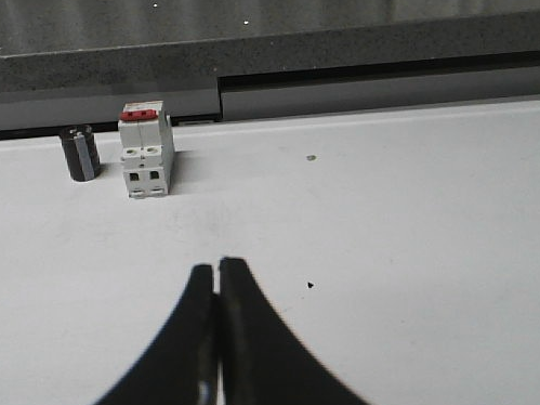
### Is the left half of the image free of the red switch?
no

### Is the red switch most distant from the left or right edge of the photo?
right

